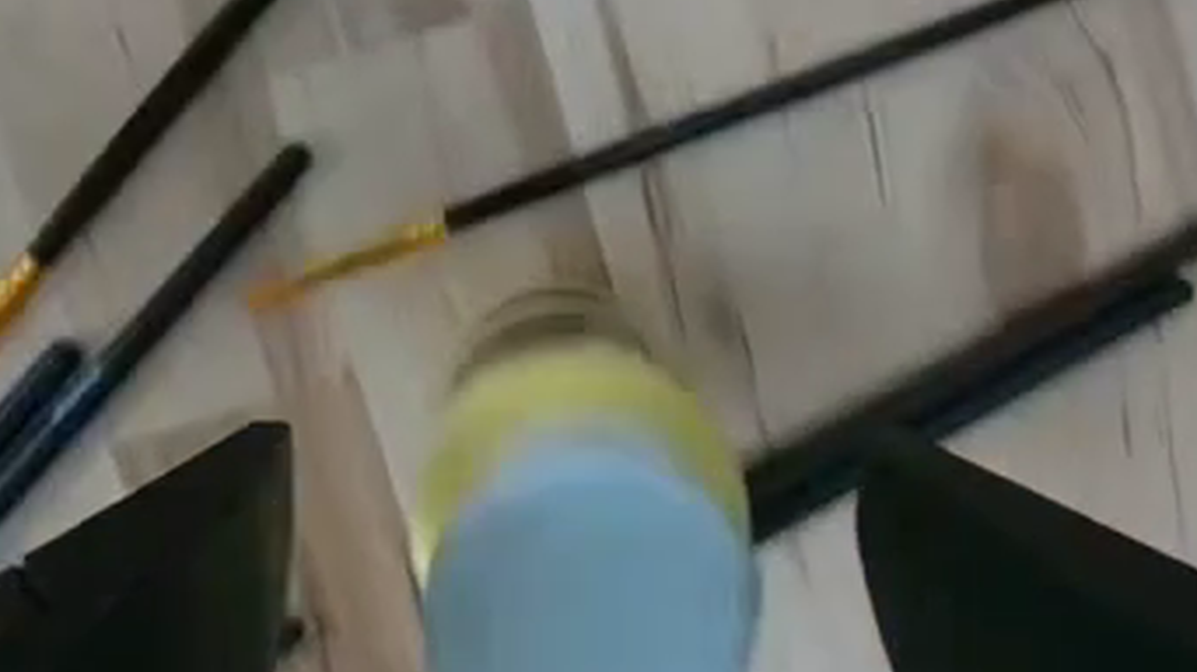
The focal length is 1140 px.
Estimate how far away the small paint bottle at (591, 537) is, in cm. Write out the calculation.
True size ≈ 2.6 cm
Endpoints: (419, 561), (748, 516)
Size in the image = √((748 − 419)² + (561 − 516)²) = 332 px
Depth = focal length × true size / size in the image = 1140 × 2.6 / 332 = 8.9 cm
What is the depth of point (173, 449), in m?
0.19
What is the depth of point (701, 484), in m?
0.09
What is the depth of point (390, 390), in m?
0.19
